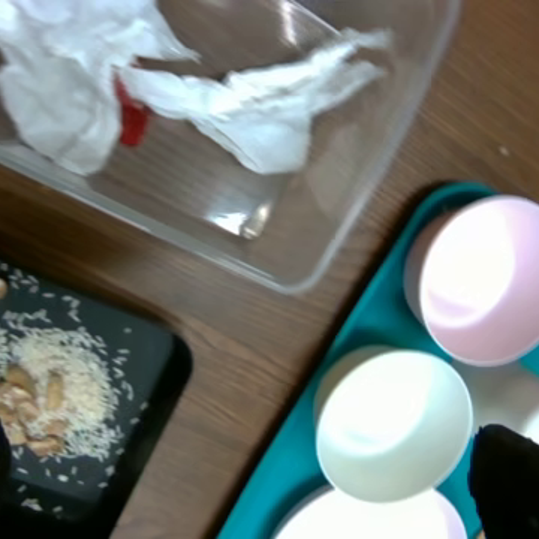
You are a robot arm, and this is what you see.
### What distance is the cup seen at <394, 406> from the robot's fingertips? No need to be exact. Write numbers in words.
thirty-one centimetres

